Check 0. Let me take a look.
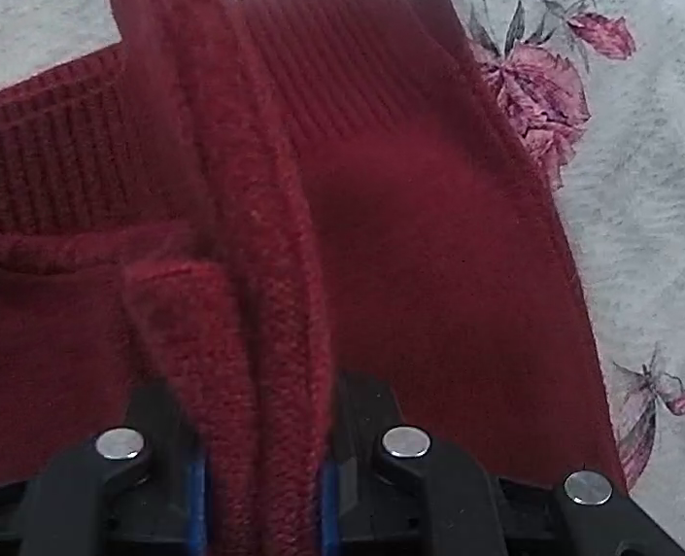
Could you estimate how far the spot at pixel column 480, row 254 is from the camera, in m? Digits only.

0.244

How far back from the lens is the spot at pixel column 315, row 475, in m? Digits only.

0.087

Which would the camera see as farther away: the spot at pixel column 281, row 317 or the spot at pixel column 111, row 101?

spot at pixel column 111, row 101

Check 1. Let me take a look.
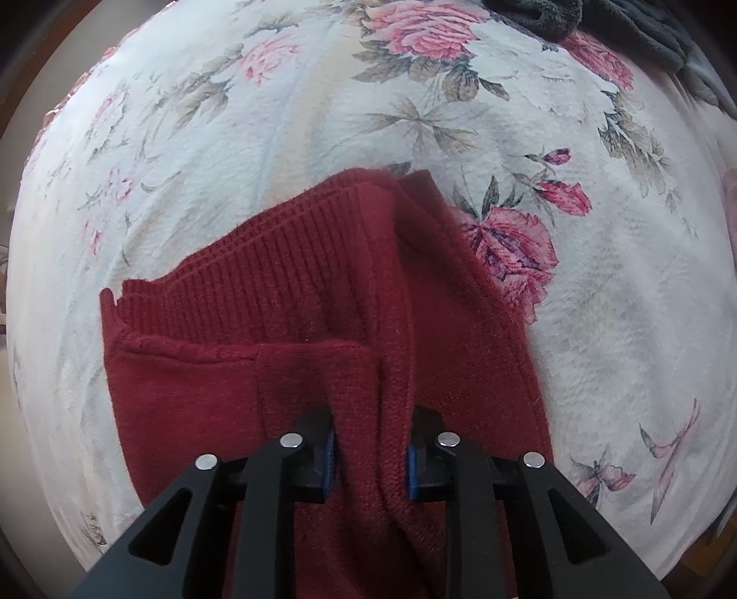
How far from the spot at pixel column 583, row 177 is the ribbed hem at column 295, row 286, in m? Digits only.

0.193

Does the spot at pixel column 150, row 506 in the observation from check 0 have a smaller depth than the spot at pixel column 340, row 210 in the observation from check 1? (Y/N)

Y

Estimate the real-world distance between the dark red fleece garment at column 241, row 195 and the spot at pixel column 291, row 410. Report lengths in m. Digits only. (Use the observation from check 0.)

0.035

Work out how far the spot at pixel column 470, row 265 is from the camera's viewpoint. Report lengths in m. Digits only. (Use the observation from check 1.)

0.134

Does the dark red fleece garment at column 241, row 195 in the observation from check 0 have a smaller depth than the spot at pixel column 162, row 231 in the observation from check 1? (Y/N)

Y

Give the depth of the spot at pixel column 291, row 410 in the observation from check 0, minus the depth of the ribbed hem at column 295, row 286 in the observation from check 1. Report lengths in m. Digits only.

-0.051

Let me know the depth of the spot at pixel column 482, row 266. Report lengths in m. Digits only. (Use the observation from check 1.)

0.134

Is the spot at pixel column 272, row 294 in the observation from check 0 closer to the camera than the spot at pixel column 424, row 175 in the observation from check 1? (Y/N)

Y

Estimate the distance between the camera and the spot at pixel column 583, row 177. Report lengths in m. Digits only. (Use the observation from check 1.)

0.128

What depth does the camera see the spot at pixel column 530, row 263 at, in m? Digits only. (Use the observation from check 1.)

0.134

